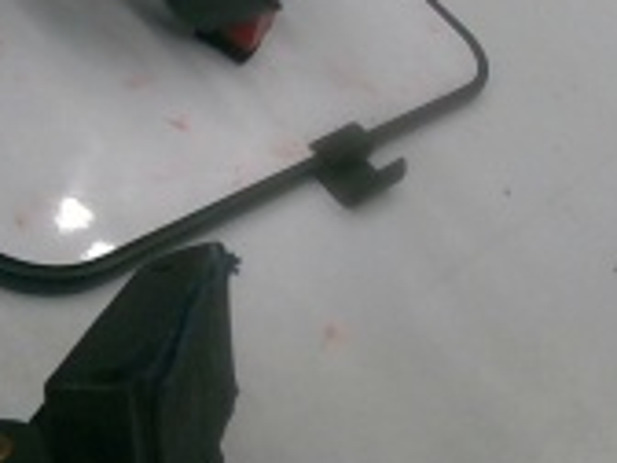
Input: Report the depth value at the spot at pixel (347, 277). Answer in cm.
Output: 17.8cm
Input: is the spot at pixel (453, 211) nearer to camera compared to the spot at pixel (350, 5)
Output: yes
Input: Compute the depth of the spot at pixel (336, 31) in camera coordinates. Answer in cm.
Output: 22.5cm
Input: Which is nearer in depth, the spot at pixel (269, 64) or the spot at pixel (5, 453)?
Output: the spot at pixel (5, 453)
